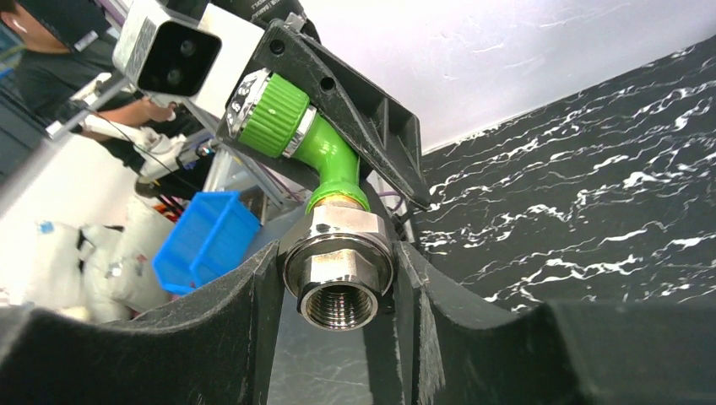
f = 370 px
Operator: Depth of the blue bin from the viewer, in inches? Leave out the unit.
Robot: 30.0
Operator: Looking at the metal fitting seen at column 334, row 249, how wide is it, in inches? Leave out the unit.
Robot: 1.5
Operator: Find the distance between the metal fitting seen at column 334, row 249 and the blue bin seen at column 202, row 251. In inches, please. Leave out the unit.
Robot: 28.5
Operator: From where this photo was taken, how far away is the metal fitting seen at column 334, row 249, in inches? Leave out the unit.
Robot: 4.7
